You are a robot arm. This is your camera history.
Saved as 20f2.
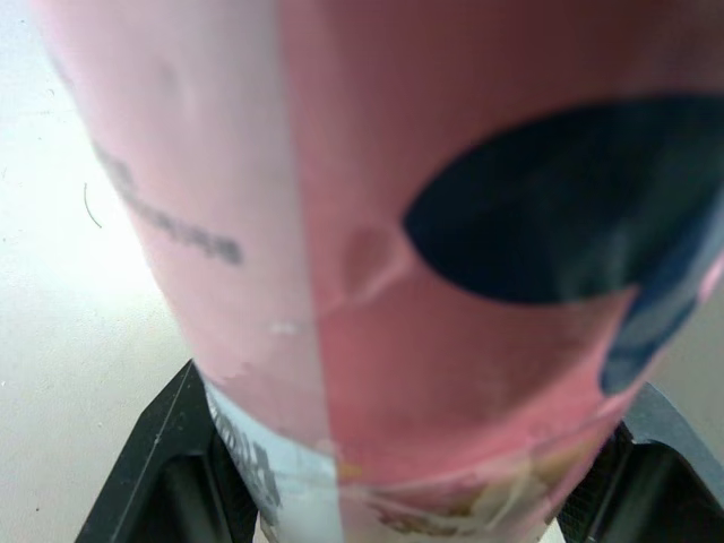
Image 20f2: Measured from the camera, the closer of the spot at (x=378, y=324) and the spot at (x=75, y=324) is the spot at (x=378, y=324).
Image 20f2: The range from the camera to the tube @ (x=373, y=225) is 4.6 cm.
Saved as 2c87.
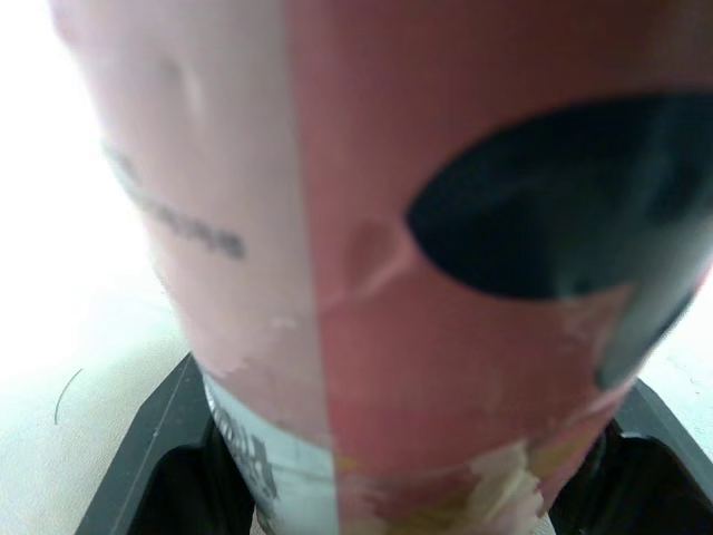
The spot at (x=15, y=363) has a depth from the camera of 9.9 cm.
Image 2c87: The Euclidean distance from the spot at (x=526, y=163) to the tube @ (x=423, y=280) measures 1.5 cm.
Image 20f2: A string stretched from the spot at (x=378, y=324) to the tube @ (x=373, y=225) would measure 1.1 cm.
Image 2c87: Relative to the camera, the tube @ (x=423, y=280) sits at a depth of 4.7 cm.
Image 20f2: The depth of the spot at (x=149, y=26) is 4.2 cm.
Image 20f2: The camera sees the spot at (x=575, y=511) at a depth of 7.1 cm.
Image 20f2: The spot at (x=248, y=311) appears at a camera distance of 5.1 cm.
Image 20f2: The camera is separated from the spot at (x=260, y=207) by 4.6 cm.
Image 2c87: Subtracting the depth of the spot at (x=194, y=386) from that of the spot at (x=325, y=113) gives -2.6 cm.
